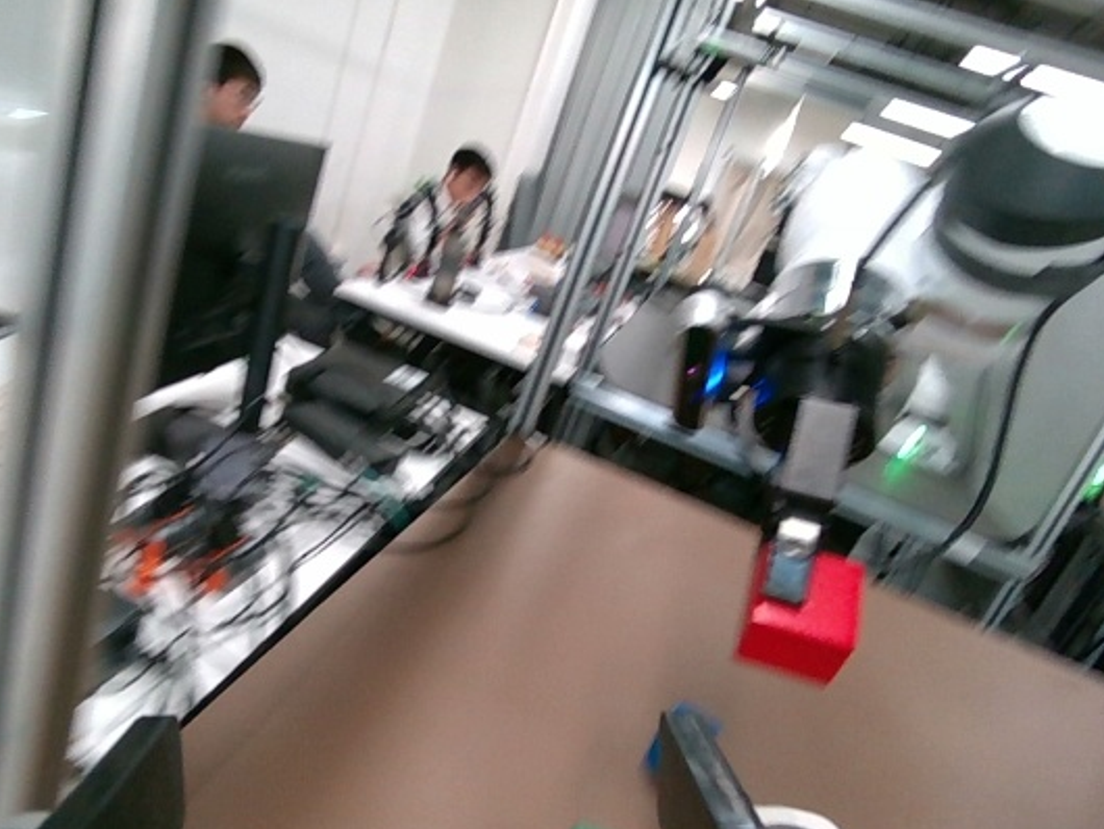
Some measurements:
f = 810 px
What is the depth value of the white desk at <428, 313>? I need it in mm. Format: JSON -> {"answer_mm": 2235}
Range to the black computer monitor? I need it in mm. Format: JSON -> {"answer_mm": 980}
